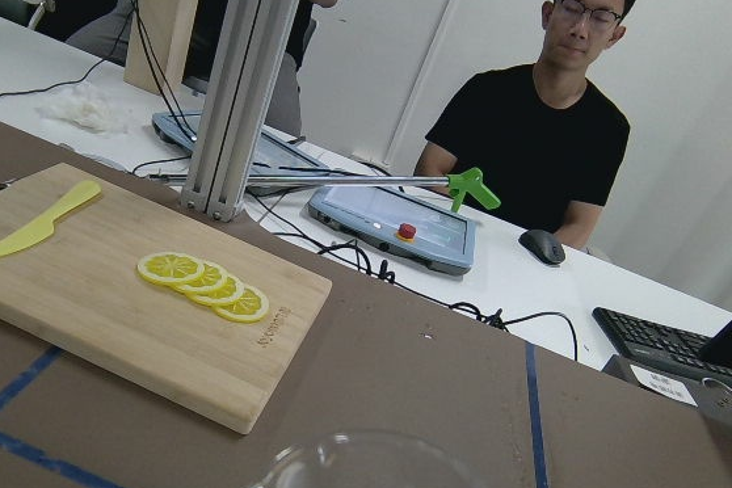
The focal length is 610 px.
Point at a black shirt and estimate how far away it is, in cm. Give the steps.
Position in the image: (543, 158)
Edges: (472, 78), (597, 203)
Span in the image = √((597 - 472)² + (203 - 78)²) = 177 px
True span ≈ 46.4 cm
Distance from the camera = focal length · true span / span in the image = 610 · 46.4 / 177 = 159.9 cm
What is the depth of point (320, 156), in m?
1.309
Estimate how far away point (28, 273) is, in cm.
49.6
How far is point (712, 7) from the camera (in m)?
2.113
